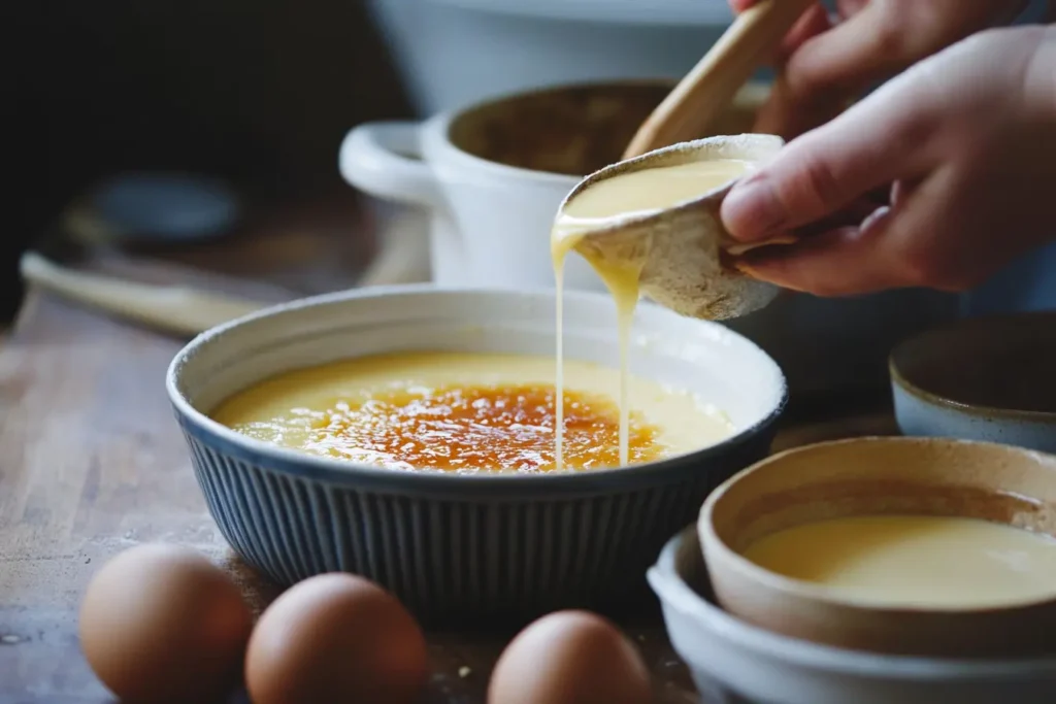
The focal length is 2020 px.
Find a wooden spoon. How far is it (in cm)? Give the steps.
Pixel: (138, 298)
Edge pixels: (23, 272), (263, 306)
Size in the image = √((263 − 23)² + (306 − 272)²) = 242 px
Actual size ≈ 12.0 cm
Depth = focal length × actual size / size in the image = 2020 × 12.0 / 242 = 100.2 cm
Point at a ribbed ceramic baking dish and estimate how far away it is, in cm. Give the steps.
Pixel: (450, 510)
Edge pixels: (192, 455), (762, 455)
Size in the image = 762 − 192 = 570 px
Actual size ≈ 19.0 cm
Depth = focal length × actual size / size in the image = 2020 × 19.0 / 570 = 67.3 cm
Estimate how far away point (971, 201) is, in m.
0.635
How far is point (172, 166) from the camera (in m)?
1.342
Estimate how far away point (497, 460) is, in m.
0.721
